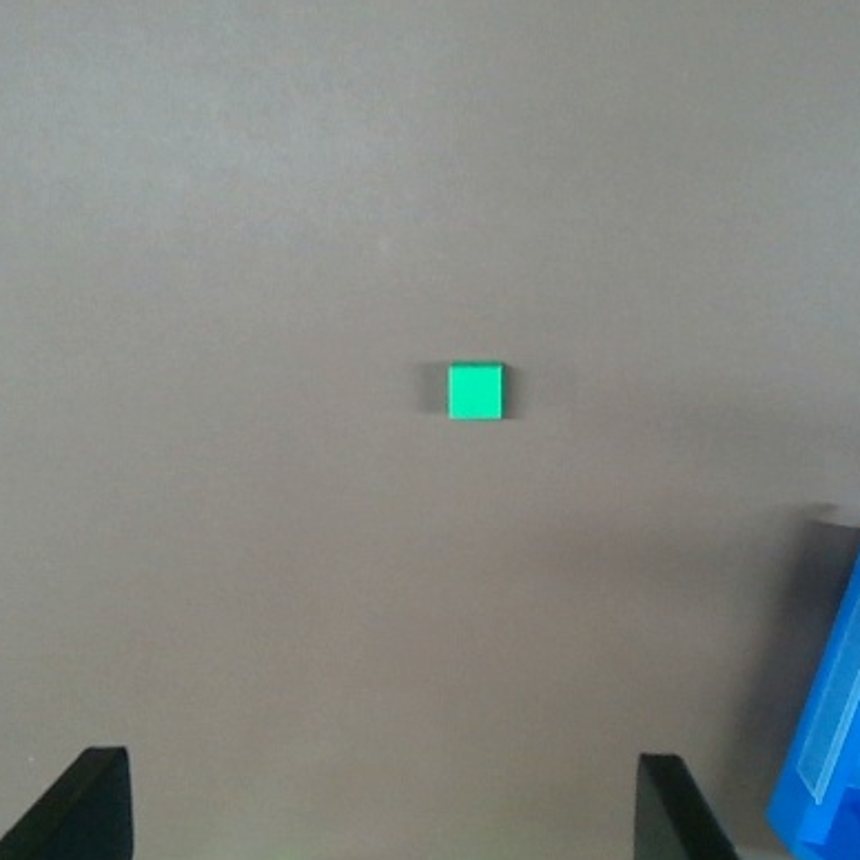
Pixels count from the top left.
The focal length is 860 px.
What is the fingertip distance to the green cube, in cm?
42.8
